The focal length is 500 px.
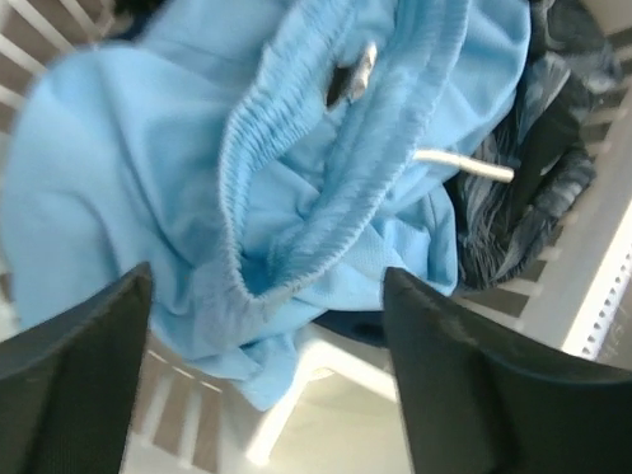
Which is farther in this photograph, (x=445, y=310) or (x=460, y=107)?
(x=460, y=107)

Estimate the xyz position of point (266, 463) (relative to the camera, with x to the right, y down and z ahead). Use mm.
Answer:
(-27, 121, 270)

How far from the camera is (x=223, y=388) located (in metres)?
0.340

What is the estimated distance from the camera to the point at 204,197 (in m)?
0.243

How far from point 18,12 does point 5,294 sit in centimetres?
13.6

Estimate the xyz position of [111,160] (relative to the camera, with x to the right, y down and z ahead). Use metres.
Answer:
(-0.095, -0.035, 0.224)

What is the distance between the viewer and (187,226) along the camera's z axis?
24.0cm

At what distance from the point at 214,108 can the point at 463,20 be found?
0.446 ft

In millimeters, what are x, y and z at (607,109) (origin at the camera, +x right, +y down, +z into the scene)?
(167, -73, 291)

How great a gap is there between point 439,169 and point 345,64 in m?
0.079

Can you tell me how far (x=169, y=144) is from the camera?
0.235 meters

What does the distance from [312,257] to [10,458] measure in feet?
0.519

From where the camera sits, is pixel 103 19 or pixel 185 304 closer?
pixel 185 304

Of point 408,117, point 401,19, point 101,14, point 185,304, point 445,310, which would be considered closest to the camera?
point 445,310

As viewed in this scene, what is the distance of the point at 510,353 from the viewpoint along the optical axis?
0.279 feet

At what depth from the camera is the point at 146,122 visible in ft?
0.752

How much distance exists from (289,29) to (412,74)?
2.74 inches

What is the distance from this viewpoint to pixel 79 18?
0.284m

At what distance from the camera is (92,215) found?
212mm

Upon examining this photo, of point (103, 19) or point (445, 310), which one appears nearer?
point (445, 310)

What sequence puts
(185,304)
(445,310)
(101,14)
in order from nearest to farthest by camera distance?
1. (445,310)
2. (185,304)
3. (101,14)

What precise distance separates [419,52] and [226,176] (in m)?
0.133

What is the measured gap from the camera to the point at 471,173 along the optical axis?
304 mm
